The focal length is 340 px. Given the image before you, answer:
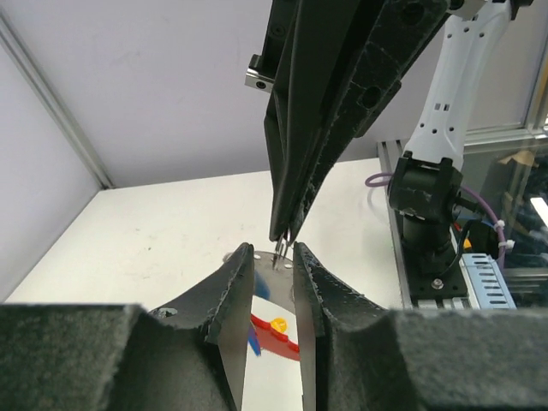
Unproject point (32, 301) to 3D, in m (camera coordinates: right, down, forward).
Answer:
(-0.441, 0.169, 0.604)

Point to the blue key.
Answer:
(255, 338)

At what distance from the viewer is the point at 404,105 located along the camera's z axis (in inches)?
27.11

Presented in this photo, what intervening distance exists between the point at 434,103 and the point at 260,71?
29.6cm

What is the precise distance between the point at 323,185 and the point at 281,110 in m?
0.50

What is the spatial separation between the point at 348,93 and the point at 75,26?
0.74m

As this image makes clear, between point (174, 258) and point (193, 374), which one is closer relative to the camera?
point (193, 374)

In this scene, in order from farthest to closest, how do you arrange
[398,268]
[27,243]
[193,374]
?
[27,243]
[398,268]
[193,374]

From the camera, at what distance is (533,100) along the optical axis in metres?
0.63

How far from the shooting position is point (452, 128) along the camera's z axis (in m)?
0.40

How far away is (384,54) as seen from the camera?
12.9 centimetres

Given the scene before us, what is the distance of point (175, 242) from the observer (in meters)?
0.64

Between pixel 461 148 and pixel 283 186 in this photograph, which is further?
pixel 461 148

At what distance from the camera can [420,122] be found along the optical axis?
0.41 meters

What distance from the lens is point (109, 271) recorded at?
618 mm

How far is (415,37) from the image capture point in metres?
0.12

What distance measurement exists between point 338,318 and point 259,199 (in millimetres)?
617

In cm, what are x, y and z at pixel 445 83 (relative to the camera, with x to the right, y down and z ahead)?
(20.2, -14.8, 39.2)
